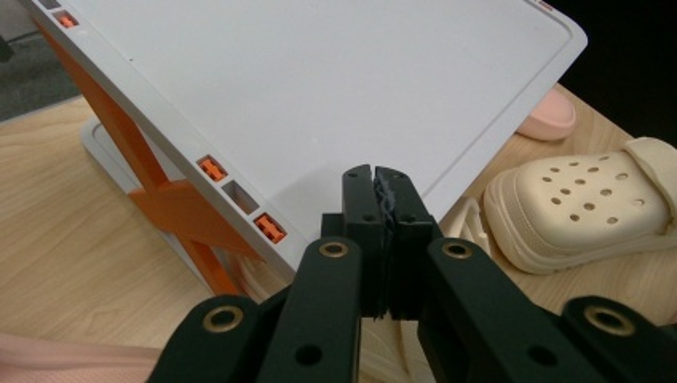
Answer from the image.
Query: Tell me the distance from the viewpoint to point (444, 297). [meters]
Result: About 0.06 meters.
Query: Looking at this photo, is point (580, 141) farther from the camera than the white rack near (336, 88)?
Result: Yep.
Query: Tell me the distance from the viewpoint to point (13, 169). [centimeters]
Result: About 26 centimeters.
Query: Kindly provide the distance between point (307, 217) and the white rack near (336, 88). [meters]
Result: About 0.06 meters.
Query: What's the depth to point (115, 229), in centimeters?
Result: About 26 centimeters.
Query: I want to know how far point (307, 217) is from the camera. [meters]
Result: About 0.11 meters.
